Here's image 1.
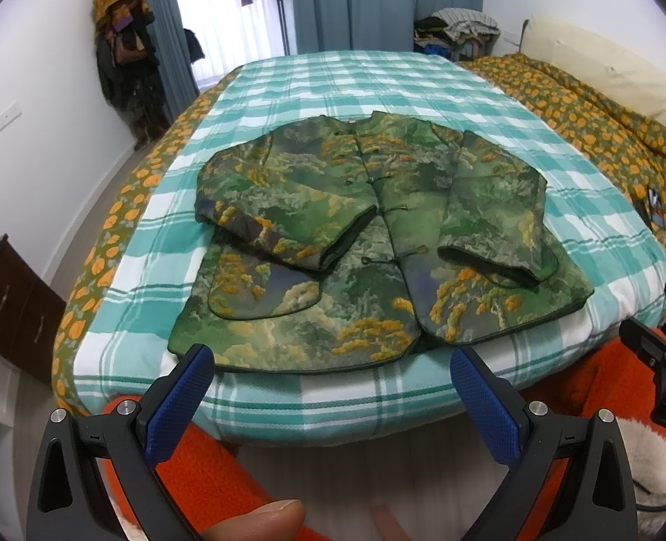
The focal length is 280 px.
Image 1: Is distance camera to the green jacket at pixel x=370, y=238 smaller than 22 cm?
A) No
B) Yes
A
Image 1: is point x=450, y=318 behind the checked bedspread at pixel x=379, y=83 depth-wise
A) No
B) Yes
A
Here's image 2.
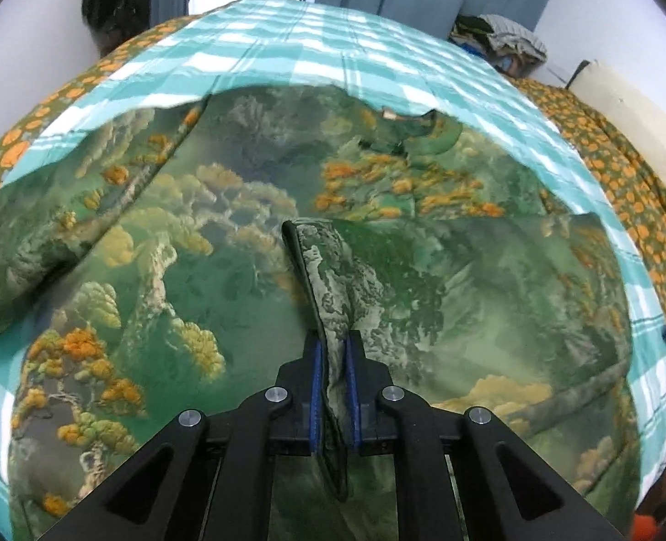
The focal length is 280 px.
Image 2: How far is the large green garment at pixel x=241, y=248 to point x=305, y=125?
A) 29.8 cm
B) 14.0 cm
B
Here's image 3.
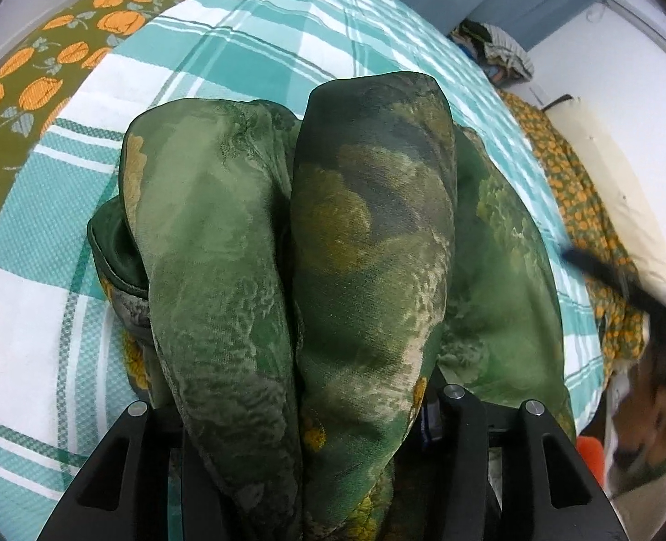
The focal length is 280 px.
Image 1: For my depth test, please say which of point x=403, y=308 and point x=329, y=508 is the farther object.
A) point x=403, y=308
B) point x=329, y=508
B
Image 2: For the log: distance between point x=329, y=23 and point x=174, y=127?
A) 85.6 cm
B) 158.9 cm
A
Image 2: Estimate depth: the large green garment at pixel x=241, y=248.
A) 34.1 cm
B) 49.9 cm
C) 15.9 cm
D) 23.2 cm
C
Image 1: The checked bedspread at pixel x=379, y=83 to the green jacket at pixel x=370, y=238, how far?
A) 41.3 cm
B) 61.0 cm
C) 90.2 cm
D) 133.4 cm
C
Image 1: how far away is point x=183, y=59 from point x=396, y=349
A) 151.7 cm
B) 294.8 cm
B
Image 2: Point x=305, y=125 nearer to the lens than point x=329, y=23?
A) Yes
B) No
A
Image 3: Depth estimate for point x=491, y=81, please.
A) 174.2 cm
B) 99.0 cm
A
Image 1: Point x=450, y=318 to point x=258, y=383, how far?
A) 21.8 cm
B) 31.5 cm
A
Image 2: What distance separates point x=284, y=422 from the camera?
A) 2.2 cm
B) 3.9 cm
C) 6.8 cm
C
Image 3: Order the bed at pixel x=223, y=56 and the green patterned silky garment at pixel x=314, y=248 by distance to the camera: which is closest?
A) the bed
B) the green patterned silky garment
B
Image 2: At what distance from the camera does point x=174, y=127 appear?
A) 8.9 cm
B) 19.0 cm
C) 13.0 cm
B
